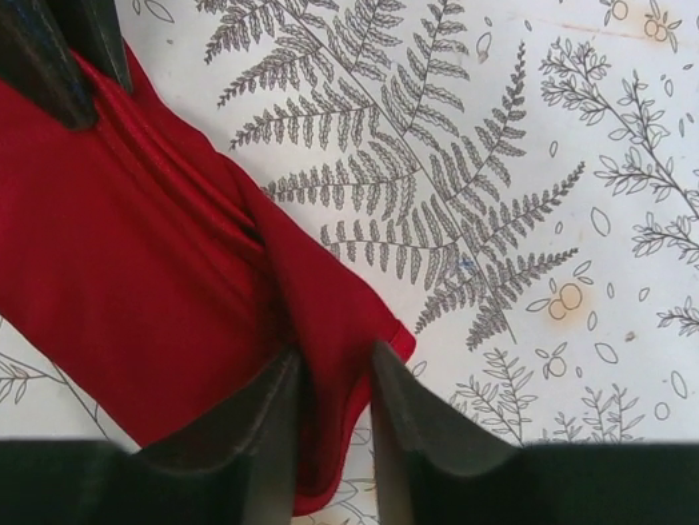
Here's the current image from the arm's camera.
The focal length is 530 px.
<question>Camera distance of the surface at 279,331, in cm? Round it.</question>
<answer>Around 16 cm.</answer>
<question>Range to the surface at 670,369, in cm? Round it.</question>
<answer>Around 19 cm.</answer>
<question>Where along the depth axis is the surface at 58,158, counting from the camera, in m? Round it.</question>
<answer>Its depth is about 0.14 m.</answer>
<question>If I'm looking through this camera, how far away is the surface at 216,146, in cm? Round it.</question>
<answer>Somewhere near 16 cm.</answer>
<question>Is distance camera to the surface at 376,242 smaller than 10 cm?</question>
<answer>No</answer>
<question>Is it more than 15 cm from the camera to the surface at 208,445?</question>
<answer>No</answer>
